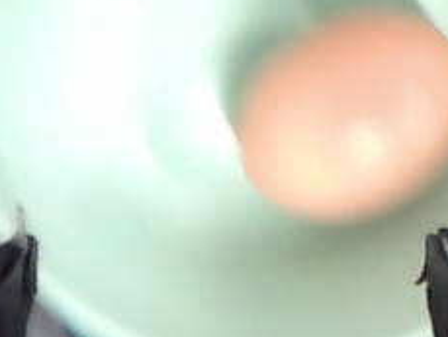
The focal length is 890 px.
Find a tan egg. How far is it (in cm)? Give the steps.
Position in the image: (357, 116)
Opposite edges: (304, 34), (408, 200)
Size in pixels = sqrt((408 - 304)^2 + (200 - 34)^2) = 196 px
Real size: about 5.1 cm
Depth = focal length * real size / size in pixels = 890 * 5.1 / 196 = 23.2 cm
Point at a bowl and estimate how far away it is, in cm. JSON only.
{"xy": [118, 48], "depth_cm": 23.4}
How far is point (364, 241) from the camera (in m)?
0.225
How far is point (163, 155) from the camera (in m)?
0.239
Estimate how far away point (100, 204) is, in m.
0.213
